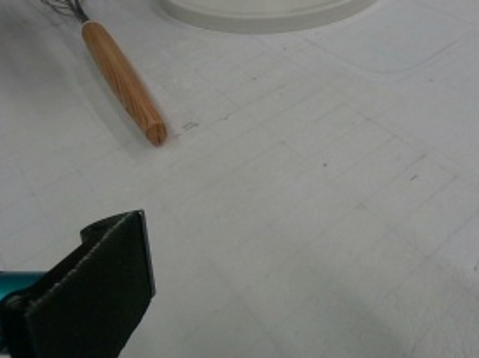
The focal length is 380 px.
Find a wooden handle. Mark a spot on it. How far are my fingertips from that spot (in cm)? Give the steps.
Where the fingertips would meet: at (318, 230), depth ≈ 11.2 cm
Wooden handle: at (121, 75), depth ≈ 22.7 cm
Forward = object depth − fingertip depth = 22.7 − 11.2 = 11.5 cm
Right of the fingertips ≈ -11.0 cm
Down from the fingertips ≈ -8.6 cm
Total distance = √(forward² + right² + down²) = √(11.5² + (-11.0)² + (-8.6)²) = 18.1 cm
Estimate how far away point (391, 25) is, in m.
0.278
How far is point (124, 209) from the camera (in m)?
0.183
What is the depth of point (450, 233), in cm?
16.4
